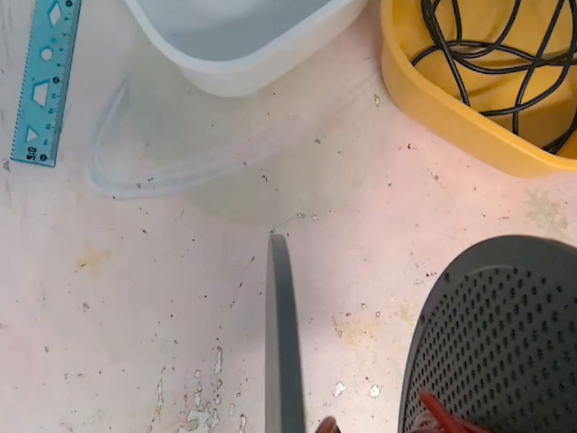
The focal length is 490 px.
Question: What is the range offset of the point at (214, 201) behind the point at (219, 72), in m? Just the number.
Answer: 0.054

Question: how far away is the point at (309, 369) from the camera in this shot
(in m) Just the number.
Answer: 0.316

Question: How far does the camera sit from the point at (236, 364), in m? Just the number.
Answer: 0.317

Question: What's the depth of the point at (169, 86) in this frame, in m? Just the number.
Answer: 0.349

Question: Of the point at (218, 72) and the point at (44, 127), which lies nearer to the camera?
Answer: point at (218, 72)

Question: Distance between the point at (214, 201) and the point at (218, 72) please
(in m) Just the number.
Answer: 0.084

Question: How long would a straight line from the point at (219, 72) to the point at (236, 364) be, in m? Just the number.
Answer: 0.168

Question: In three-dimensional space, how far apart are the point at (169, 86) and the point at (44, 127), in m? Just the number.
Answer: 0.088

